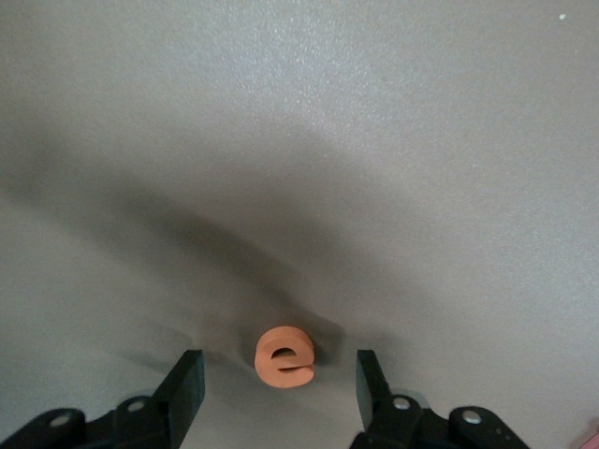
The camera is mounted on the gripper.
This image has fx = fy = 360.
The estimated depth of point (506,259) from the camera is 154 mm.
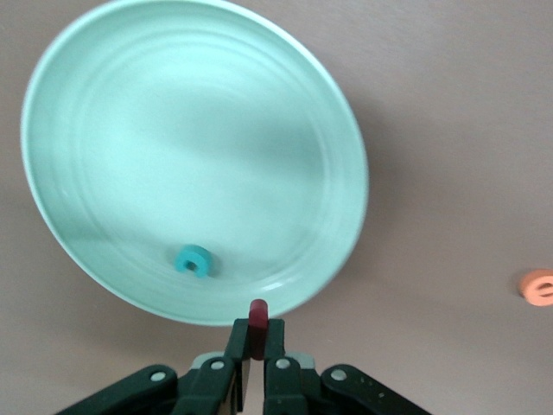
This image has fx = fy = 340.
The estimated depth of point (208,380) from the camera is 107 mm.
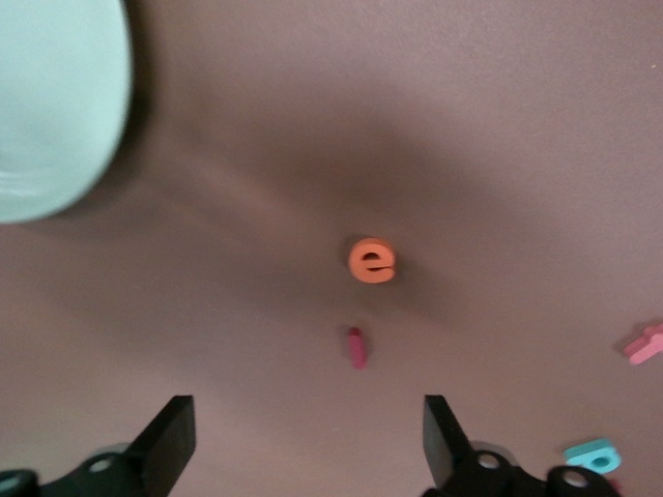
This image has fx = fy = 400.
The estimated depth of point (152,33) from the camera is 193 mm.
